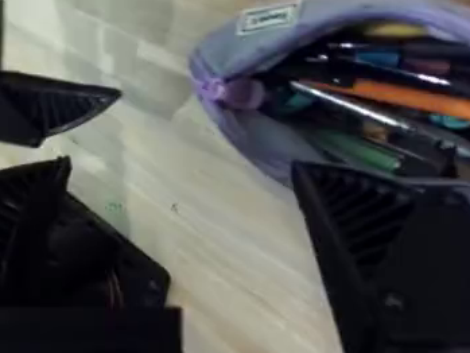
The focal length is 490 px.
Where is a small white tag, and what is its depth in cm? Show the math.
Location: (272, 16)
Edge pixels: (238, 24), (298, 12)
Size in the image = √((298 − 238)² + (24 − 12)²) = 61 px
Real size ≈ 3.8 cm
Depth = focal length × real size / size in the image = 490 × 3.8 / 61 = 30.5 cm
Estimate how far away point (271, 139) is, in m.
0.267
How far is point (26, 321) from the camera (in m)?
0.101
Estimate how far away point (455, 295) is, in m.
0.104
